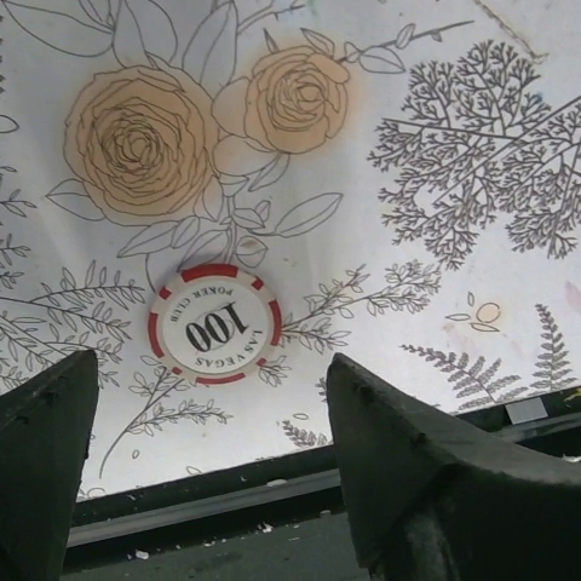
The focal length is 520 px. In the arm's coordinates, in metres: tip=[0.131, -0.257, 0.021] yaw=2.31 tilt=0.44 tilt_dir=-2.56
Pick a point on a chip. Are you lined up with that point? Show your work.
Chip: pixel (214, 315)
Where the gripper would land: (205, 338)
Gap right in the picture ≈ 0.002 m
Gap up in the picture ≈ 0.009 m
Picture right, in the arm's axes = (cos(yaw), sin(yaw)) = (cos(2.31), sin(2.31)) = (-0.674, 0.739)
Picture up, in the arm's axes = (-sin(yaw), cos(yaw)) = (-0.739, -0.674)
Move = gap right × picture right + gap up × picture up = 0.002 × (-0.674, 0.739) + 0.009 × (-0.739, -0.674) = (-0.008, -0.005) m
Target = tip + move = (0.131, -0.257) + (-0.008, -0.005) = (0.123, -0.262) m
Distance to move = √((-0.008)² + (-0.005)²) = 0.009 m
Lined up (within 0.02 m)? 0.009 < 0.02, so yes
